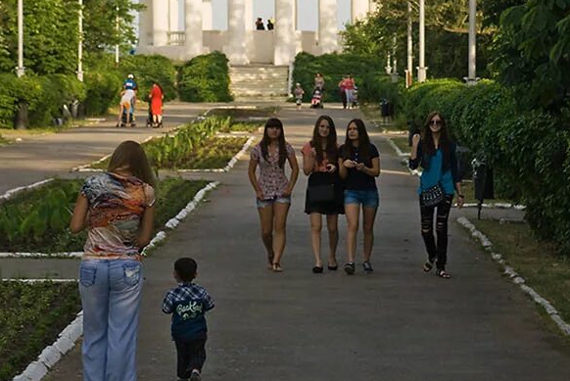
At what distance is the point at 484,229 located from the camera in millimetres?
22093

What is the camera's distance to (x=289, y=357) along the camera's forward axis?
12.4 m

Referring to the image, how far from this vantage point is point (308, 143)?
18.5 m

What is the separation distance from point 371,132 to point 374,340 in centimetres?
3928

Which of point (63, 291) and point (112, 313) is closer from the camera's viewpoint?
point (112, 313)

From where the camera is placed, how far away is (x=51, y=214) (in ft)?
67.0

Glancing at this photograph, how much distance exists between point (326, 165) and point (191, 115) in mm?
53431

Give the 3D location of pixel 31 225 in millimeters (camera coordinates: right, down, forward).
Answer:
(-2776, 387, 19926)

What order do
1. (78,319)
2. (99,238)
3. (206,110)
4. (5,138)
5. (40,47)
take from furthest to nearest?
1. (206,110)
2. (40,47)
3. (5,138)
4. (78,319)
5. (99,238)

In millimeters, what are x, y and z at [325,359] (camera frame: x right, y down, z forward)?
(273, 1140, 12284)

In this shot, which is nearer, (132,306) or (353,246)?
(132,306)

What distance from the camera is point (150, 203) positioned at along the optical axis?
10598mm

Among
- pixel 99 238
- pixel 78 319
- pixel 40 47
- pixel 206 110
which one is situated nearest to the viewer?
pixel 99 238

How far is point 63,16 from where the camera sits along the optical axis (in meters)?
64.3

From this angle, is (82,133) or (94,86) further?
(94,86)

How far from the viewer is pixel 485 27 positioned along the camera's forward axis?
21134 mm

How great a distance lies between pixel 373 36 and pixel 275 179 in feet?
177

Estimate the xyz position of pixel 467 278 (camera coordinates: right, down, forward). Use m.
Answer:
(1.72, 0.83, 17.24)

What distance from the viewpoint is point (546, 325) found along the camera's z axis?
45.7 feet

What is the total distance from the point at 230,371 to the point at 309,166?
6.14 m

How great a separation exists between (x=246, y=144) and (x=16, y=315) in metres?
30.2

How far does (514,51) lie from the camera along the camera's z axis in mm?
18453

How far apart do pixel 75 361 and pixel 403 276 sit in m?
5.70
